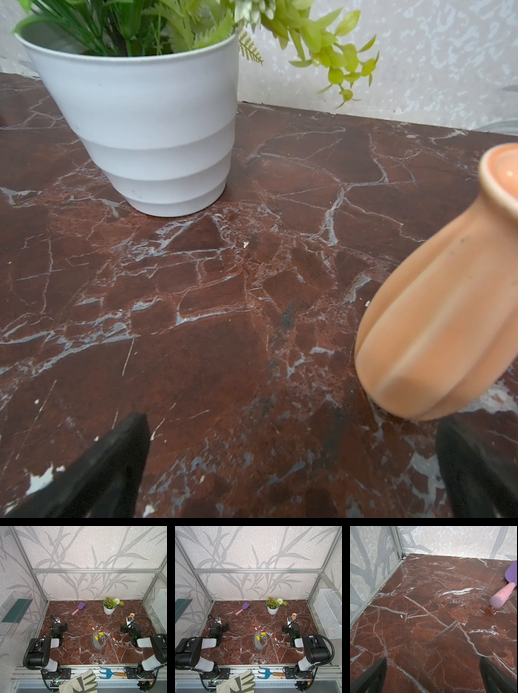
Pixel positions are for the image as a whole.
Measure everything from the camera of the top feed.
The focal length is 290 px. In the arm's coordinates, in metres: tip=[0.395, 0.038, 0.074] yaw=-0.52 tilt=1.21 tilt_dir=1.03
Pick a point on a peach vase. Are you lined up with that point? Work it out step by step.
Peach vase: at (481, 292)
Where the gripper would land if it went straight down: (277, 468)
Gap right in the image ≈ 0.059 m
Gap up in the image ≈ 0.028 m
Image right, in the arm's axes = (cos(yaw), sin(yaw)) = (cos(-0.52), sin(-0.52)) = (0.868, -0.497)
Image up, in the arm's axes = (-sin(yaw), cos(yaw)) = (0.497, 0.868)
Move = gap right × image right + gap up × image up = 0.059 × (0.868, -0.497) + 0.028 × (0.497, 0.868) = (0.065, -0.005) m
Goal = tip + move = (0.395, 0.038) + (0.065, -0.005) = (0.460, 0.033) m
Distance to move = √(0.065² + (-0.005)²) = 0.065 m
Lined up (within 0.02 m)? 0.065 ≥ 0.02, so no
